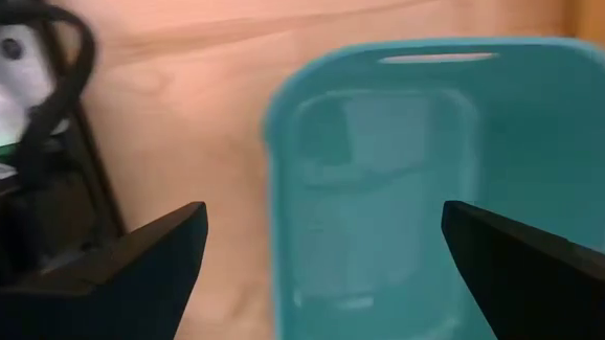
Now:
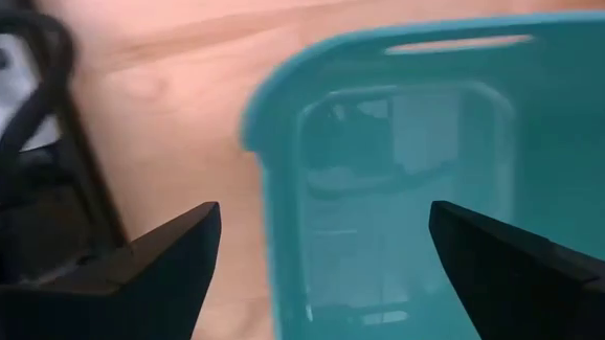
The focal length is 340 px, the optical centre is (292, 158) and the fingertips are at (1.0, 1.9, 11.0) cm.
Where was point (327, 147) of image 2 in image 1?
[316, 144]
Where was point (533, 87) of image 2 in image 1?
[495, 95]
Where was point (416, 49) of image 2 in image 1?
[405, 60]
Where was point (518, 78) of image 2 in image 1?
[483, 88]
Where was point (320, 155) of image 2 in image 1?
[312, 151]
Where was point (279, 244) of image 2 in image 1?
[281, 233]
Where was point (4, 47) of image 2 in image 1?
[18, 38]
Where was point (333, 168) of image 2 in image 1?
[322, 164]
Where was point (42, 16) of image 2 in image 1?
[54, 9]
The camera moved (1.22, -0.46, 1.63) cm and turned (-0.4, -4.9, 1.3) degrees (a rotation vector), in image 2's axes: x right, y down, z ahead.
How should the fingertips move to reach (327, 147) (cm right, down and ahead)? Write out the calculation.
Match in image 1: (316, 144)
Lens distortion: small
Corrected for the turn = (316, 144) rotated by (0.4, 4.9, -1.3) degrees = (345, 141)
Parallax in x = 345 - 327 = 18 px
Pixels from centre = 345 - 292 = 53 px
Depth = (focal length * move right - pixels from centre * move ahead) / parallax = (340 * 1.22 - 53 * 1.63) / 18 = (414.8 - 86.39) / 18 = 328.41 / 18 = 18.2 cm
Right of the camera = (x - centre x) * depth / focal length = (327 - 292) * 18.2 / 340 = 1.9 cm
Down from the camera = (y - centre y) * depth / focal length = (147 - 158) * 18.2 / 340 = -0.6 cm
From the fingertips = (right, down, depth) - fingertips = (1.9, -0.6, 18.2) - (1.0, 1.9, 11.0) = (0.9, -2.5, 7.2) cm
Between the fingers? no
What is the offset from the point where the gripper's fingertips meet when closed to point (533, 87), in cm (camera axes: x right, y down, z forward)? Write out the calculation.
Match in image 1: (495, 95)
Lens distortion: small
Corrected for the turn = (495, 95) rotated by (0.4, 4.9, -1.3) degrees = (535, 84)
Parallax in y = 84 - 87 = -3 px, too small to triangulate
Depth by eye: about 15.9 cm
Right of the camera: about 11.4 cm
Down from the camera: about -3.4 cm
From the fingertips = (right, down, depth) - fingertips = (11.4, -3.4, 15.9) - (1.0, 1.9, 11.0) = (10.4, -5.3, 4.9) cm
Between the fingers? no
